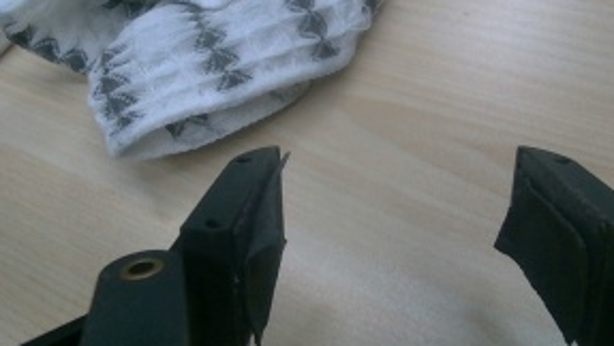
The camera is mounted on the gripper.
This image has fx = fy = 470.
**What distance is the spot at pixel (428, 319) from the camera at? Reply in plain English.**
Looks like 4.8 inches.

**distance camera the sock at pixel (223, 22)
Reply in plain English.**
It's about 6.3 inches away.

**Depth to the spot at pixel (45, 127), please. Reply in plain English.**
I'd estimate 7.2 inches.

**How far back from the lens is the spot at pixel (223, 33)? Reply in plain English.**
Looks like 6.2 inches.

